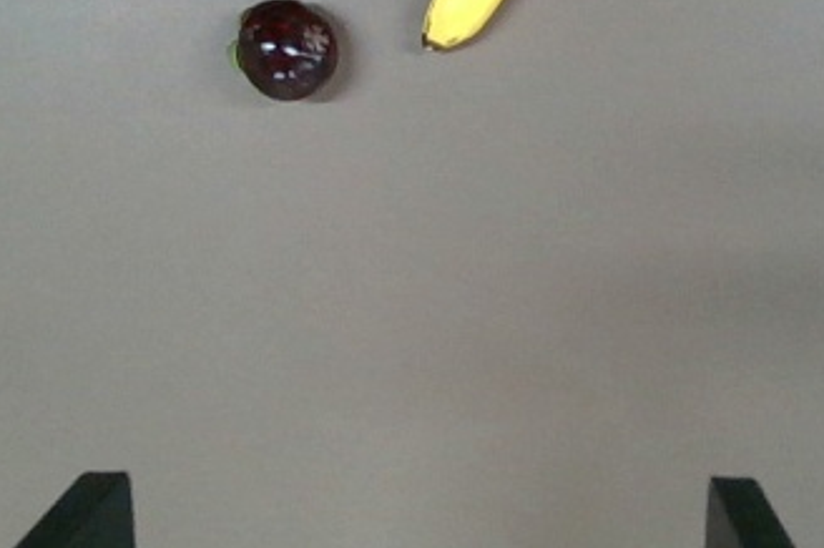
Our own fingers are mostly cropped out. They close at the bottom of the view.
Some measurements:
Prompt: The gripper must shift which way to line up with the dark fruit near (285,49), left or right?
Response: left

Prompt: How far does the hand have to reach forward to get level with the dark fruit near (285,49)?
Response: 16.2 in

